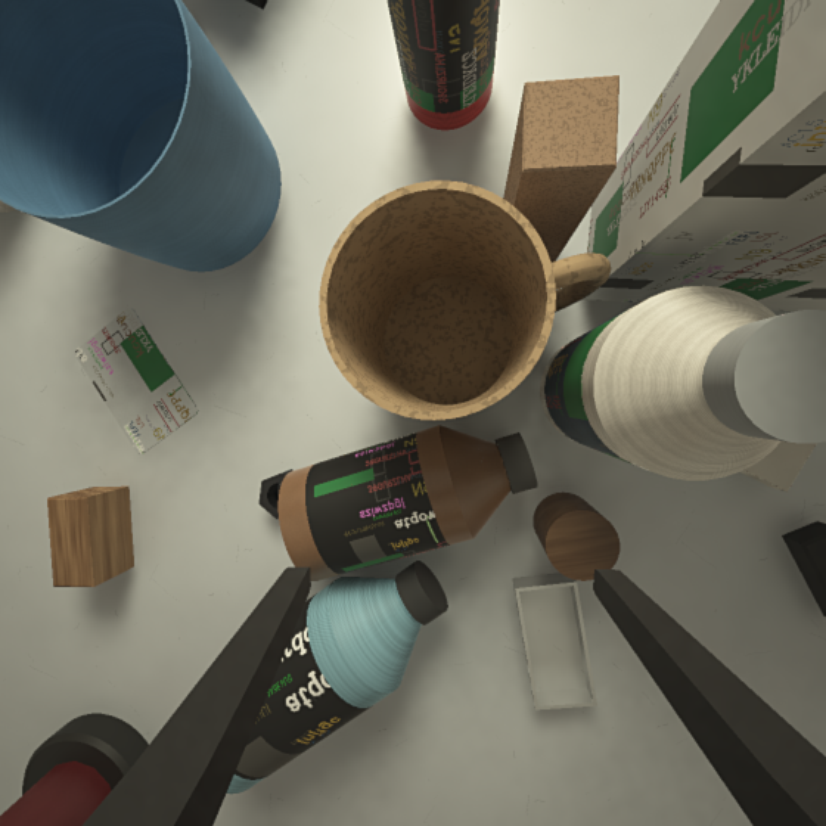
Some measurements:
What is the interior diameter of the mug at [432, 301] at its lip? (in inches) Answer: 3.0 inches.
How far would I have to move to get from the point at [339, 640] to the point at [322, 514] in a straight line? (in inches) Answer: 2.5 inches.
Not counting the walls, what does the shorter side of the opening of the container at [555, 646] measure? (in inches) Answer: 1.2 inches.
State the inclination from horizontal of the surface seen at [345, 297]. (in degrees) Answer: 90°.
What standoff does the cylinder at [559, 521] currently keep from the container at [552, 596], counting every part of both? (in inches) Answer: 0.5 inches.
